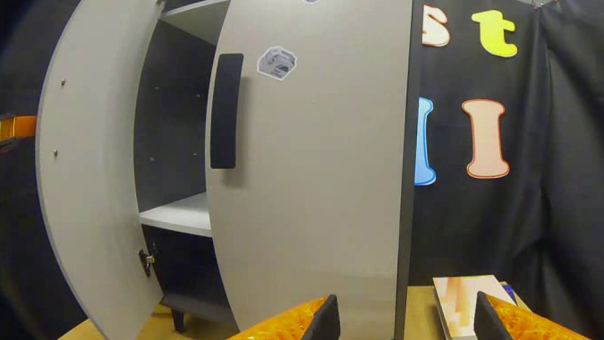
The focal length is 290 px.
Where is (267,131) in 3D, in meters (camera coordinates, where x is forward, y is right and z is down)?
(0.351, -0.045, -0.052)

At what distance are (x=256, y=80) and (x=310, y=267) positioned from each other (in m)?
0.285

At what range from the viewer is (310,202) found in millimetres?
358

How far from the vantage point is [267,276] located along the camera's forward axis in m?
0.384

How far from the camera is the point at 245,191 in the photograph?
36.6 centimetres

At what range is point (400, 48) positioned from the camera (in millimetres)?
320

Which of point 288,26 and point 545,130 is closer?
point 288,26

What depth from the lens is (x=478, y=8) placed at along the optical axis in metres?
0.813

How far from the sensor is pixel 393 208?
0.347 m

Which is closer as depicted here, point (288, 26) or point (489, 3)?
point (288, 26)

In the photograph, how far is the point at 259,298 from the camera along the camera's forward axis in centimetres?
39.4

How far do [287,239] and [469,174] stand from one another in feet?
2.278

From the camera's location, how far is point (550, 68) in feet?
2.339

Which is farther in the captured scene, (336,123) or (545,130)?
(545,130)

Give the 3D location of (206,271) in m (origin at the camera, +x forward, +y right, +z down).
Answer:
(0.687, -0.274, 0.287)

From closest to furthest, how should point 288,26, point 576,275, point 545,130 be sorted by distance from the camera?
point 288,26
point 576,275
point 545,130

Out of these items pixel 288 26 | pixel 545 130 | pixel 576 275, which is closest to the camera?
pixel 288 26

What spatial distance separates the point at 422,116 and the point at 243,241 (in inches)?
25.31

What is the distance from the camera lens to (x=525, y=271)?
75.0cm

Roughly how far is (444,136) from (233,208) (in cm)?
69.6

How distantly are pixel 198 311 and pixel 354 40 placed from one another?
616 mm

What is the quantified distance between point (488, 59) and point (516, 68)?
0.138 meters

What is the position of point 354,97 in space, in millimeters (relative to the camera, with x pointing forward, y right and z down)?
(335, 60, -101)
